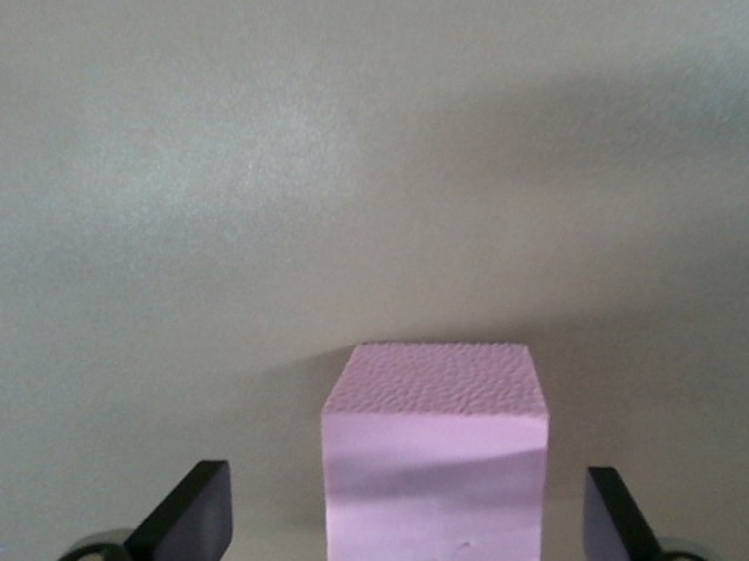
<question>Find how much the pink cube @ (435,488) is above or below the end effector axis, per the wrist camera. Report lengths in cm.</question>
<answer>Up by 0.4 centimetres</answer>
